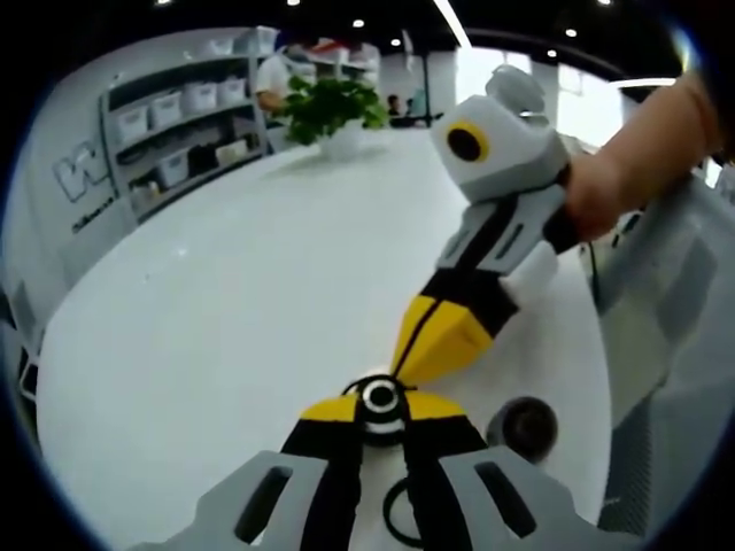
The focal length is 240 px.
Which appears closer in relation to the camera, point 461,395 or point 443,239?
point 461,395

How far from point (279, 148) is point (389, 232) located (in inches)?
44.69

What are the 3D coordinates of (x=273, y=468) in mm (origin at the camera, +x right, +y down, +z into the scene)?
(-29, 53, 50)

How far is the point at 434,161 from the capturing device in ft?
1.99

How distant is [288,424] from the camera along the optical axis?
0.13m

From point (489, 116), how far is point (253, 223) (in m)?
0.38

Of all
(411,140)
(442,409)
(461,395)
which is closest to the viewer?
(442,409)

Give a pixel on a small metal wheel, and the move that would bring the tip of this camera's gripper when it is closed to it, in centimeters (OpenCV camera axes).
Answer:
(380, 398), offset (-0.1, 0.4, 0.7)

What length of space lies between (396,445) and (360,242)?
219 millimetres

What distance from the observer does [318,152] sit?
34.45 inches

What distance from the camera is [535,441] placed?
0.288 feet

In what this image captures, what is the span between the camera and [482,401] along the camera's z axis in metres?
0.13

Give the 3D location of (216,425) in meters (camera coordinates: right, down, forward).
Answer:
(-0.111, 0.099, 0.121)

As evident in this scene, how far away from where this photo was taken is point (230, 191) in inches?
23.13

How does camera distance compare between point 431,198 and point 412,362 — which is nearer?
point 412,362

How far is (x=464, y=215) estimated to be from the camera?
16.7 cm

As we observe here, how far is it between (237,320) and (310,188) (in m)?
0.36

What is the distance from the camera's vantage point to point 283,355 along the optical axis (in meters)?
0.17
